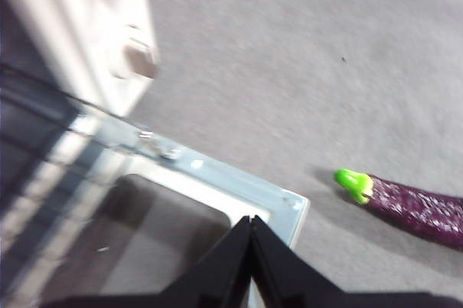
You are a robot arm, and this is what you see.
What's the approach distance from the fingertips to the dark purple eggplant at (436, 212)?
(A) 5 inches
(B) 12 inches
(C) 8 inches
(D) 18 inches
A
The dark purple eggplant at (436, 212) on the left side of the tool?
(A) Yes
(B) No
B
